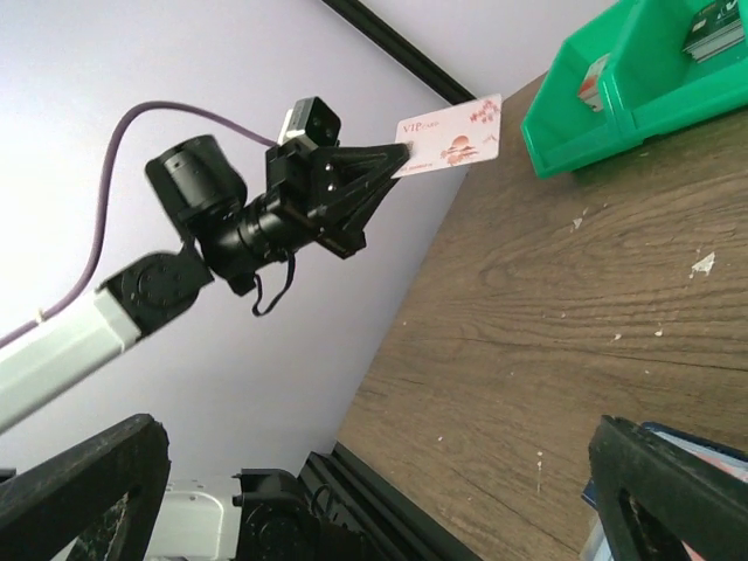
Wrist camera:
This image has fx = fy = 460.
How far ahead of the fingertips, in the direction they point, is the white credit card (centimetres)? Round it. Just the number. 27
Give me the side offset to the white credit card, measured from the fingertips. Give it in centimetres. Round it. right: 6
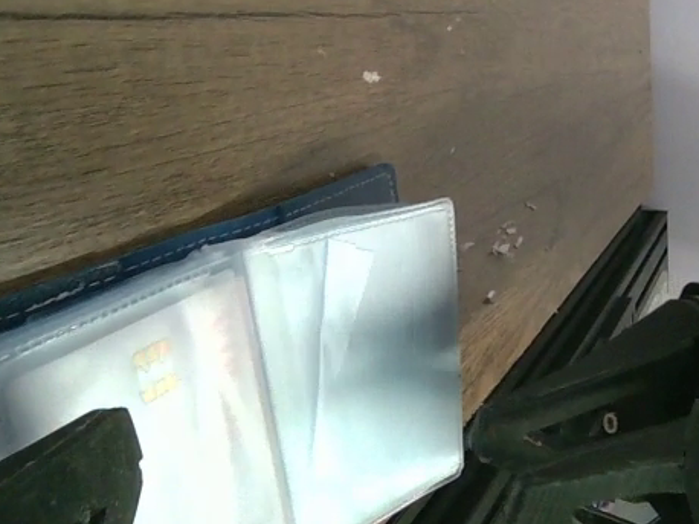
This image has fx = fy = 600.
How far ahead of the fingertips, in the direction they point, is the dark blue card holder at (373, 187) (centimetres)? Round it. Just the number. 11
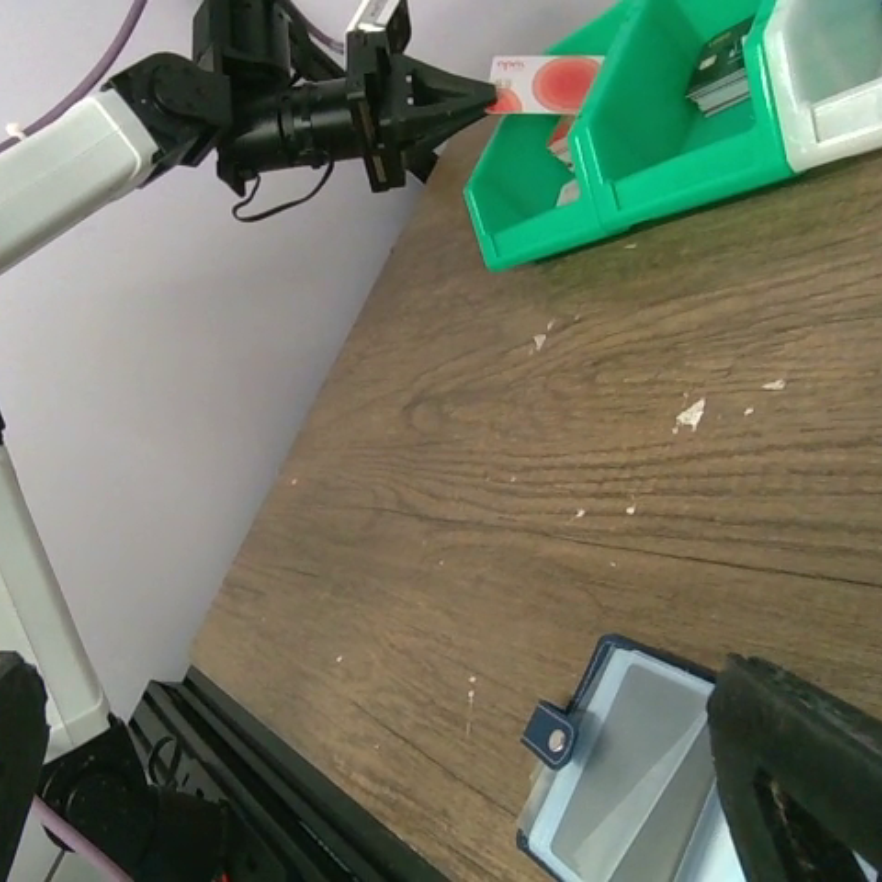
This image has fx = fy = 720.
How far ahead of the fingertips, in the direction they point, is the white bin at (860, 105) (centimetres)? Round it. Just the number. 29
